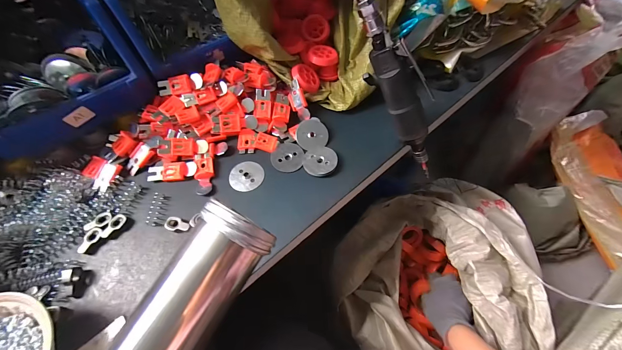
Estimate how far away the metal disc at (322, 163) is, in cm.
35.6
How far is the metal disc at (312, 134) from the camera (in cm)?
37.7
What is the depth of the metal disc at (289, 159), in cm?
36.6
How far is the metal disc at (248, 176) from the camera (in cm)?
35.4
